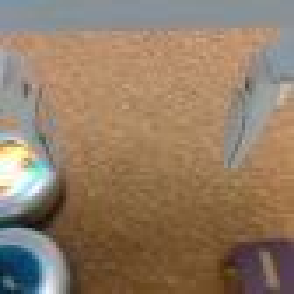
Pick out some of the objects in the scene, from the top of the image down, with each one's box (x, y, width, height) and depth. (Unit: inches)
silver round can: [0, 130, 63, 94]; 8.9 in
silver round can: [0, 228, 70, 66]; 7.7 in
purple box: [224, 238, 70, 56]; 8.0 in

